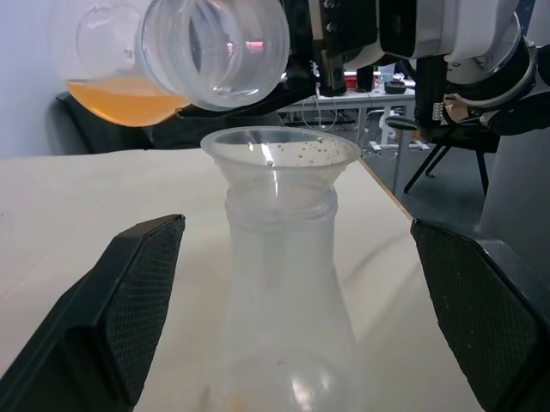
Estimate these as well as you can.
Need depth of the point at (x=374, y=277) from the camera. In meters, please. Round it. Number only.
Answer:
0.27
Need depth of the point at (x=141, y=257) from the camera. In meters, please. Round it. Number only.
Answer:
0.07
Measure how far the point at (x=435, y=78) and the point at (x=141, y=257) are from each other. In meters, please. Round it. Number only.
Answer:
0.16
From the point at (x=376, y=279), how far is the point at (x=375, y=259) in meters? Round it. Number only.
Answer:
0.03
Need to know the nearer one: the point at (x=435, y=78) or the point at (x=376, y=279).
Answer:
point at (x=435, y=78)
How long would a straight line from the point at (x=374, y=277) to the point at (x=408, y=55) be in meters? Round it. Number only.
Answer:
0.17
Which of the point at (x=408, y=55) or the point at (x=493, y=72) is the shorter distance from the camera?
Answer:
point at (x=408, y=55)
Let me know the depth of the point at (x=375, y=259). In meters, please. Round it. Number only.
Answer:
0.29
